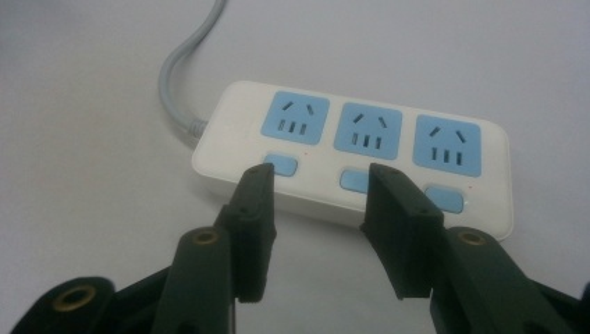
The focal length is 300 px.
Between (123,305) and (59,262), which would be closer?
(123,305)

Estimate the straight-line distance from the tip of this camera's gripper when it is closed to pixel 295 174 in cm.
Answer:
4.7

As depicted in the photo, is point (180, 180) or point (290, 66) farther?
point (290, 66)

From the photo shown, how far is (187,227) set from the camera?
0.18m

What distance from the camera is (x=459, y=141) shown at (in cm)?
16.1

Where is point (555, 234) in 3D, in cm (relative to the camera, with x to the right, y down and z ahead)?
(14.4, 3.7, 16.5)

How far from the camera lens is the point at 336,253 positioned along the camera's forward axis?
0.17 meters

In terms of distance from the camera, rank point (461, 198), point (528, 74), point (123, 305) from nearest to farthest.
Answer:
point (123, 305), point (461, 198), point (528, 74)

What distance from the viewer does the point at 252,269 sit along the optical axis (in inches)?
2.98

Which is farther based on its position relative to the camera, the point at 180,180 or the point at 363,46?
the point at 363,46

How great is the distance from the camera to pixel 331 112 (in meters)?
0.18

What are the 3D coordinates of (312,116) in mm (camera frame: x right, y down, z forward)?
(10, -29, 175)

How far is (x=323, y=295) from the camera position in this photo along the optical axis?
157 millimetres

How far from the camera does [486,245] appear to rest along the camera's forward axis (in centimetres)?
6.6

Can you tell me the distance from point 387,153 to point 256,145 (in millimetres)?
71

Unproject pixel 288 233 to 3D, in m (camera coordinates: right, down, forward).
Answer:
(-0.003, 0.038, 0.174)

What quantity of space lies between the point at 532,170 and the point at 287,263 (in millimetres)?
159

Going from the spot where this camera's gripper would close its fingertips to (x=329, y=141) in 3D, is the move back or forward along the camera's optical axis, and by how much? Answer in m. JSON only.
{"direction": "forward", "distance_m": 0.054}

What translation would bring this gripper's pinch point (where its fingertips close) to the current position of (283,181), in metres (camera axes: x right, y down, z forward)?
(-0.015, 0.001, 0.045)

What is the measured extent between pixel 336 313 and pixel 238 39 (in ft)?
0.71

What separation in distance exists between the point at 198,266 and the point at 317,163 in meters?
0.11

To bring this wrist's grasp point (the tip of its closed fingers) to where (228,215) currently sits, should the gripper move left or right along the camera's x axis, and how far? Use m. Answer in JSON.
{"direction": "left", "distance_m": 0.025}

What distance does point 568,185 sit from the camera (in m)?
0.18

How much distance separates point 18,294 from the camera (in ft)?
0.54

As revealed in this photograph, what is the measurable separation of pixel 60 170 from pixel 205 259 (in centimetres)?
19.7

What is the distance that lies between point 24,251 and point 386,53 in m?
0.28

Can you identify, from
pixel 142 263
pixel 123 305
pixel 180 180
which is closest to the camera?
pixel 123 305
